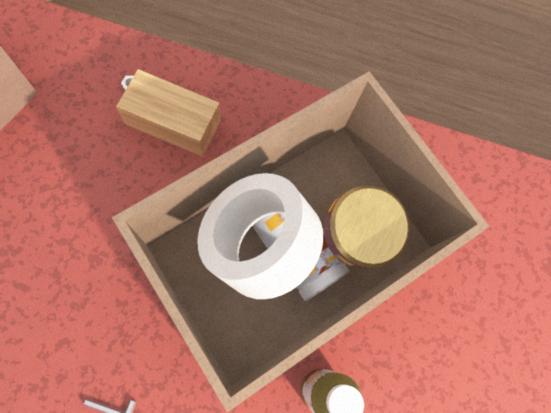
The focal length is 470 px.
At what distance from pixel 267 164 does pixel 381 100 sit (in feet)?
0.479

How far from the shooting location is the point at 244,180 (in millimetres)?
470

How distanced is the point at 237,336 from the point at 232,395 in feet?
0.402

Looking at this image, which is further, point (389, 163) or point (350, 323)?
point (389, 163)

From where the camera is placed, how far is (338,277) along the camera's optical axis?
494 millimetres

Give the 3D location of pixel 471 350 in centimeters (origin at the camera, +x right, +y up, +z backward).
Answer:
(22.6, -16.6, -54.6)

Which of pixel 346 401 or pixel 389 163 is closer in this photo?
pixel 346 401

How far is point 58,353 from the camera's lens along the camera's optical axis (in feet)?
1.673

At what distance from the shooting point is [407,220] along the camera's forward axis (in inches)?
19.25

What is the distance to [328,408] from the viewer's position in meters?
0.410

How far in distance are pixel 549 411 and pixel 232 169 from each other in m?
0.447

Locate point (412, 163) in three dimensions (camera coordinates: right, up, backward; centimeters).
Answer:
(14.7, 4.6, -50.7)

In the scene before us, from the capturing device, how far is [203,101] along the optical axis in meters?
0.555

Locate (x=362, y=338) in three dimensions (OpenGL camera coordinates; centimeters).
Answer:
(9.9, -15.1, -54.0)

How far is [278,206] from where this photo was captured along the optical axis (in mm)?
479

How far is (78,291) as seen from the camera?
53.0 cm

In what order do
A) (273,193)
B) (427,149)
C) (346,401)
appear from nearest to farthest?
(346,401) → (273,193) → (427,149)

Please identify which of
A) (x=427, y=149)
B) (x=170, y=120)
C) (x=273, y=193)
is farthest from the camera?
(x=170, y=120)

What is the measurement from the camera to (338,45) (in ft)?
4.729

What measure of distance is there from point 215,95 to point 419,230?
1.008 feet

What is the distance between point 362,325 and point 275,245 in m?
0.196

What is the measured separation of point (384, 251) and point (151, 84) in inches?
12.86

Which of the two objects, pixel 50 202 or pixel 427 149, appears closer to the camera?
pixel 427 149
